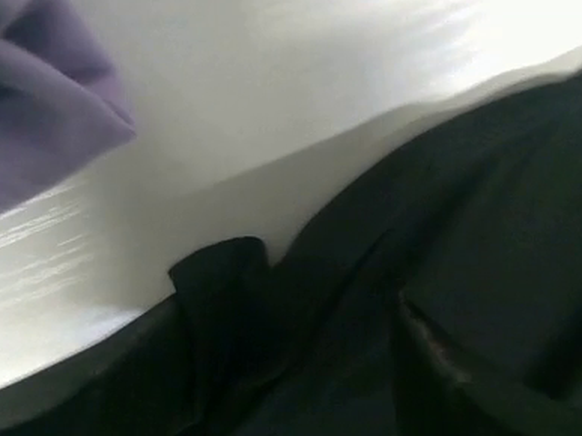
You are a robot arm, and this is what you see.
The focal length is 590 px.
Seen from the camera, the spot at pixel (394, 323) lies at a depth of 140 mm.
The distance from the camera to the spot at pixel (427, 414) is 95 mm.
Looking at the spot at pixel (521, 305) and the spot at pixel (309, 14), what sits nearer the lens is the spot at pixel (309, 14).
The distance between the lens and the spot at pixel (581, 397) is 193 mm.
